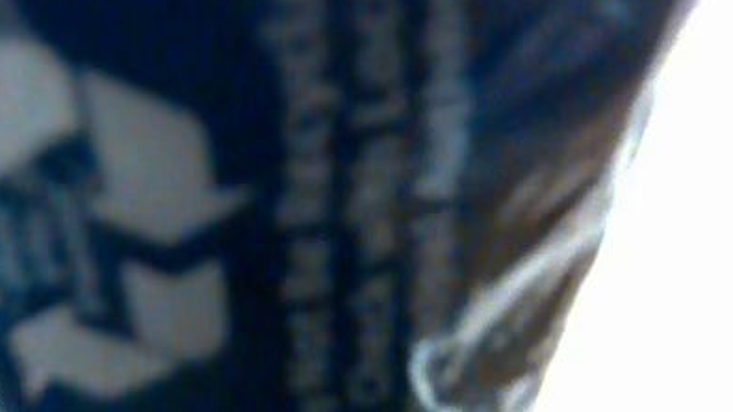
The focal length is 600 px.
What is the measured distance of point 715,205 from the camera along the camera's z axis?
12.5cm

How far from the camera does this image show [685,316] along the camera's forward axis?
14.2 cm

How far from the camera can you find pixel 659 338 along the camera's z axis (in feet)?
0.482

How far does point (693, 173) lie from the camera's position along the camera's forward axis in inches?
4.76

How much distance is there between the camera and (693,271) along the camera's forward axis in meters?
0.135

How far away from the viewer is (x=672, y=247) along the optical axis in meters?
0.132

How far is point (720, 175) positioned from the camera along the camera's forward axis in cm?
12.1

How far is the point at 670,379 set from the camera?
0.154 metres
